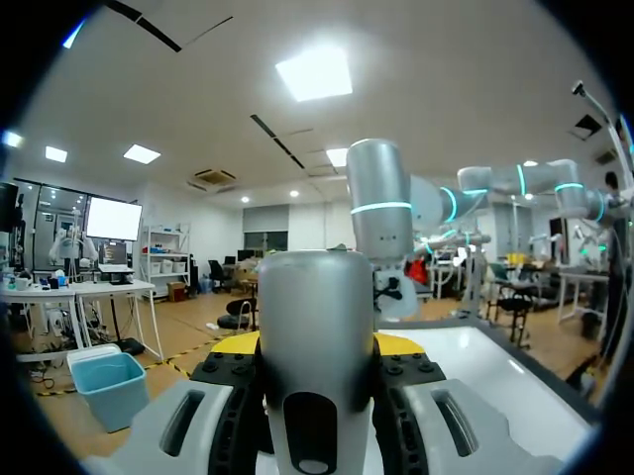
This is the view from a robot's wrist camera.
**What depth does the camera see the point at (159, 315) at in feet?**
8

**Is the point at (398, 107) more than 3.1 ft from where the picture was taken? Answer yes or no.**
yes

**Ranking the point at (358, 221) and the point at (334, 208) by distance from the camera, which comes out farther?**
point at (334, 208)

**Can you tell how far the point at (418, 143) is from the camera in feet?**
9

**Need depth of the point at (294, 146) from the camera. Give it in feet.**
9

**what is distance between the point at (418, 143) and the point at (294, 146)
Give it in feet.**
6

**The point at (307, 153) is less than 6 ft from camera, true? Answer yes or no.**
no

